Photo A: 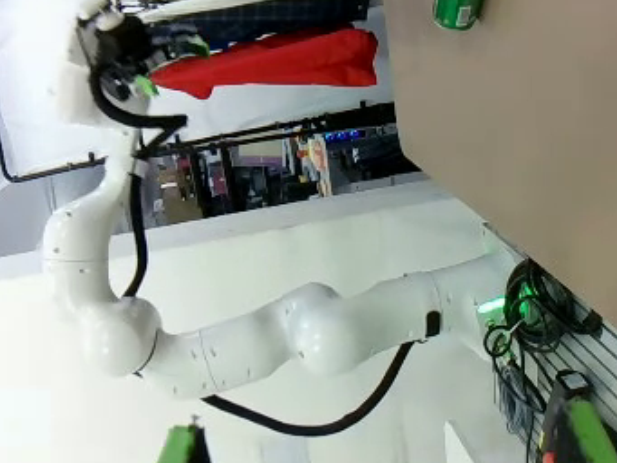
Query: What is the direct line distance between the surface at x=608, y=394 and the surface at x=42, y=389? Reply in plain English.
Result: Roughly 1.94 m.
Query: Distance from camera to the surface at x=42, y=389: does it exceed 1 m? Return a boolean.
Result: True
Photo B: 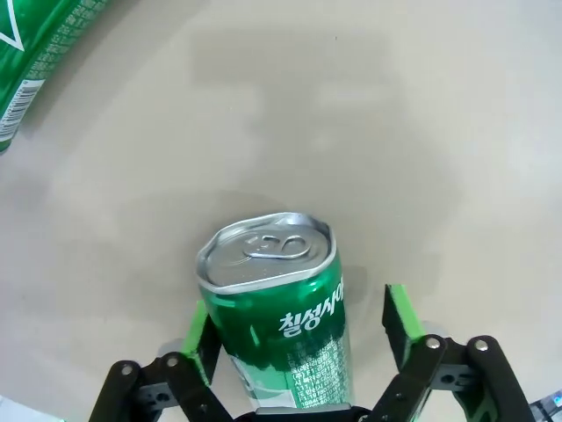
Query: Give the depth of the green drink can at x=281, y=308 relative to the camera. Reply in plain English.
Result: 0.10 m or so.
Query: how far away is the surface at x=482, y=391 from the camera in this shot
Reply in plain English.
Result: About 0.08 m.
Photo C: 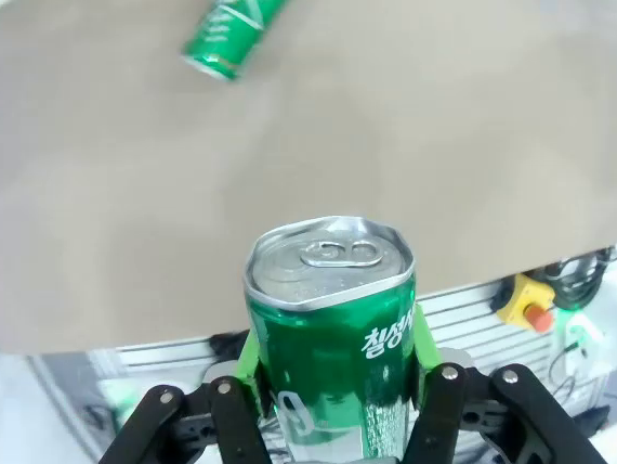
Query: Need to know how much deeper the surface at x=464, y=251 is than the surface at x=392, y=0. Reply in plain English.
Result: Roughly 0.10 m farther from the camera.
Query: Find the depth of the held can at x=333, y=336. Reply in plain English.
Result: 0.10 m or so.
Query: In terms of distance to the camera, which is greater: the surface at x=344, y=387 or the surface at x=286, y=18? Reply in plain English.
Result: My answer is the surface at x=286, y=18.
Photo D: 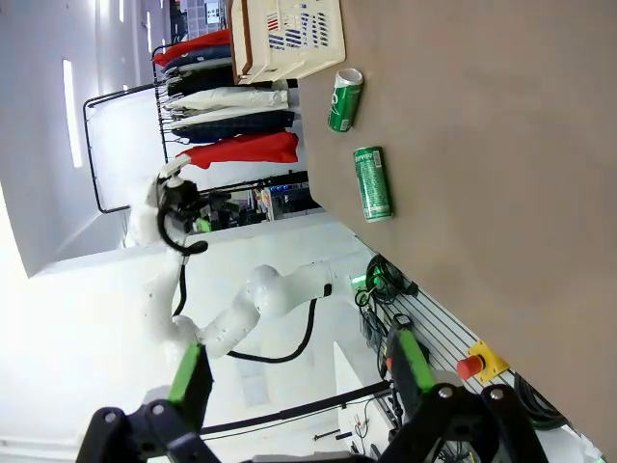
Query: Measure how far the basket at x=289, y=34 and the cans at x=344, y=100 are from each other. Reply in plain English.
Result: They're about 0.18 m apart.
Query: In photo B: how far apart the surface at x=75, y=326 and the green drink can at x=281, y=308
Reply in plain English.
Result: Around 0.14 m, point to point.
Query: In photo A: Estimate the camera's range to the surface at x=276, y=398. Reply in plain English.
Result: About 2.32 m.
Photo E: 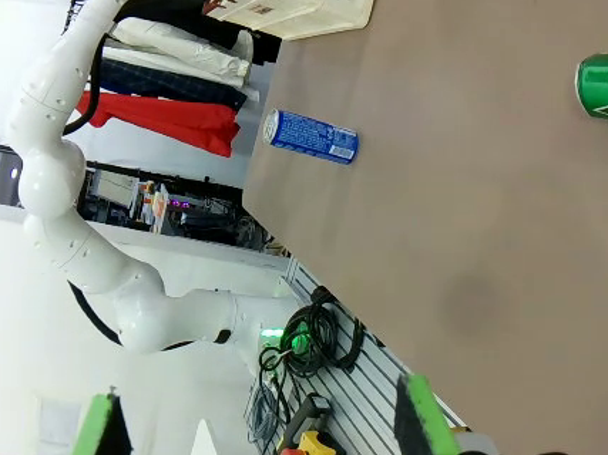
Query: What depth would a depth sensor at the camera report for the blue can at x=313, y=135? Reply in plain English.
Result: Its depth is about 0.71 m.
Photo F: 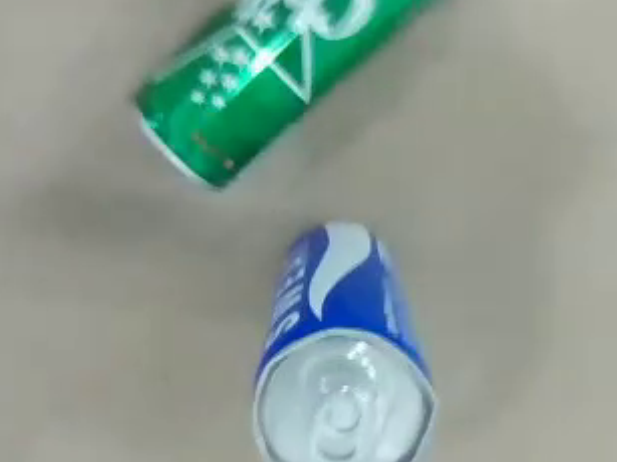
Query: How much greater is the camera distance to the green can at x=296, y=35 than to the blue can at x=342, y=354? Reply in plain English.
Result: Just about 0.06 m.
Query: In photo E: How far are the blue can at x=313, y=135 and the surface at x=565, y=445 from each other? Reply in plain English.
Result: That's roughly 0.51 m.
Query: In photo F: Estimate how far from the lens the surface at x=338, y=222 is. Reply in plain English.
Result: Somewhere near 0.31 m.
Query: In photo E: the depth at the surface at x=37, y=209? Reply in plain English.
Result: Looks like 0.81 m.
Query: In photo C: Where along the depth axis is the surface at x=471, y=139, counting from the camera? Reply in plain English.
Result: It's about 0.37 m away.
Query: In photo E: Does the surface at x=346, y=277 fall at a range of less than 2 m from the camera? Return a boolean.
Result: True
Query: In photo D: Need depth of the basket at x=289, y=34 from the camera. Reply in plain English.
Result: Depth: 0.62 m.
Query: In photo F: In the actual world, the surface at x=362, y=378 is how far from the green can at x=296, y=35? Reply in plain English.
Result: They're about 0.12 m apart.
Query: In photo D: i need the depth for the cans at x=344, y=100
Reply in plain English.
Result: Maybe 0.63 m.
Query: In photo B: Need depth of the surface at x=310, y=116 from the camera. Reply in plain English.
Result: Roughly 0.12 m from the viewpoint.
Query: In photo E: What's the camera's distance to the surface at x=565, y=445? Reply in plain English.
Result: Approximately 0.34 m.
